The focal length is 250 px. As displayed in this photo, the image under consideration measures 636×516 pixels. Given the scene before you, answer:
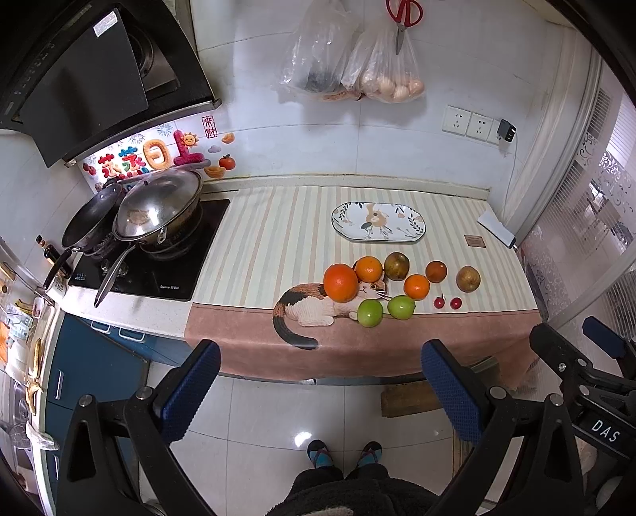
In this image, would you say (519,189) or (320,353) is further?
(519,189)

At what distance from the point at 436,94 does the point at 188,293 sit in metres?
0.901

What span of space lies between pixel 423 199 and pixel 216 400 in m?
1.371

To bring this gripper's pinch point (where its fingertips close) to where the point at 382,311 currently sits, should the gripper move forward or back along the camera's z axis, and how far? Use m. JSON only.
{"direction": "forward", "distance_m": 0.378}

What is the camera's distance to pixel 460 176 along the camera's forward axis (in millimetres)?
746

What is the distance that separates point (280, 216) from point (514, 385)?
41.20 inches

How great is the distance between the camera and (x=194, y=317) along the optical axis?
0.542 meters

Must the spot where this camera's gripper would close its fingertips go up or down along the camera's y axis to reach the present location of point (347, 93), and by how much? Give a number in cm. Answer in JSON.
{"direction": "up", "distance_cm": 45.4}

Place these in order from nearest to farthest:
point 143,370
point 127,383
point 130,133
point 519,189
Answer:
point 130,133, point 519,189, point 127,383, point 143,370

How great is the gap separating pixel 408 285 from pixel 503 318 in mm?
304

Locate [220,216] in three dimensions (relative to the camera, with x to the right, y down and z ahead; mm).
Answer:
(-330, -177, 754)

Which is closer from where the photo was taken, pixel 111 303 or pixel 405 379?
pixel 111 303

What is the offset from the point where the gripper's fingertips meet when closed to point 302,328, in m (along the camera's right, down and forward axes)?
(-0.037, 0.095, 0.396)

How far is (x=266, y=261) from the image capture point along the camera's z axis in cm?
64.0

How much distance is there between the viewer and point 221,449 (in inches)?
37.11

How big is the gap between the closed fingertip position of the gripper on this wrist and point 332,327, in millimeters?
409

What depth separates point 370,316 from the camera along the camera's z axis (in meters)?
0.496

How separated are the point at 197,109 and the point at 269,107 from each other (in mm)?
214

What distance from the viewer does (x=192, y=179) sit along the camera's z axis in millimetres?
626

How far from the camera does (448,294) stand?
1.849 ft

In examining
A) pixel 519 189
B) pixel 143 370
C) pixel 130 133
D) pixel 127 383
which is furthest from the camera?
pixel 143 370

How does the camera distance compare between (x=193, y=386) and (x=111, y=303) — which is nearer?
(x=193, y=386)

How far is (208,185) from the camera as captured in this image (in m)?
0.820

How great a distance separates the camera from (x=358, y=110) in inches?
23.59

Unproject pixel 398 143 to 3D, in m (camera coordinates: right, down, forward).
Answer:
(0.255, -0.404, 0.680)

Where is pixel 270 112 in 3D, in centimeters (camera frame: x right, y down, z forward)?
(-14.7, -46.9, 61.1)

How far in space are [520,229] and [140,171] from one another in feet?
5.120
